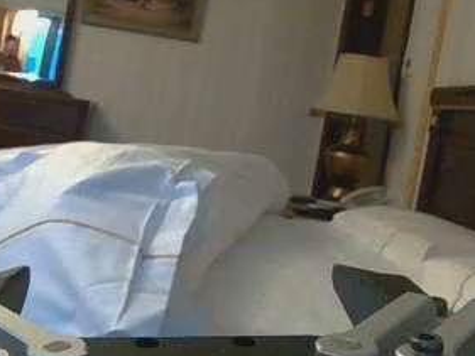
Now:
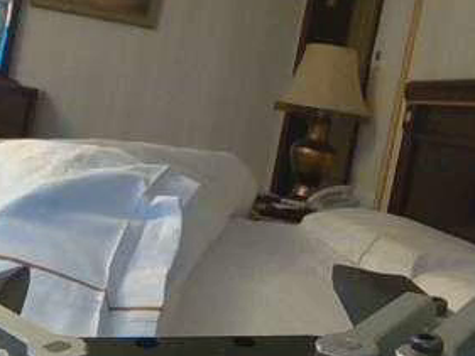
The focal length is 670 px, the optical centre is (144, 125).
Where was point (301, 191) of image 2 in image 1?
[337, 192]
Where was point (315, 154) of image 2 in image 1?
[348, 157]
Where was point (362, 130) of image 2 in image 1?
[394, 134]
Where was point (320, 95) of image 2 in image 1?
[352, 102]
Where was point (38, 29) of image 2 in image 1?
[88, 45]
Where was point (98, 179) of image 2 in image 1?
[137, 169]
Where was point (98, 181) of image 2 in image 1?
[137, 171]
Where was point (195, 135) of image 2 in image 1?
[238, 142]
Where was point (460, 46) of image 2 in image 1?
out of view
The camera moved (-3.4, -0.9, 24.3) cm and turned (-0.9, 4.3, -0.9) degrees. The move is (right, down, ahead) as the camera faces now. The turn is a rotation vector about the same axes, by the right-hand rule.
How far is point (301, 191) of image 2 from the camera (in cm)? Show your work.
Same point in image 1: (337, 192)
Lens distortion: small
Corrected for the turn = (337, 192) rotated by (0.9, -4.3, 0.9) degrees = (282, 183)
Parallax in x = 282 − 301 = -19 px
Pixels from centre = 282 − 144 = 138 px
Depth = (focal length × move right − pixels from centre × move ahead) / parallax = (670 × (-3.4) − 138 × 24.3) / (-19) = (-2278 − 3353.4) / (-19) = -5631.4 / (-19) = 296.4 cm
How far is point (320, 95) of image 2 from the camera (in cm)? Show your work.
Same point in image 1: (352, 102)
Lens distortion: small
Corrected for the turn = (352, 102) rotated by (0.9, -4.3, 0.9) degrees = (299, 95)
Parallax in x = 299 − 320 = -21 px
Pixels from centre = 299 − 144 = 155 px
Depth = (focal length × move right − pixels from centre × move ahead) / parallax = (670 × (-3.4) − 155 × 24.3) / (-21) = (-2278 − 3766.5) / (-21) = -6044.5 / (-21) = 287.8 cm
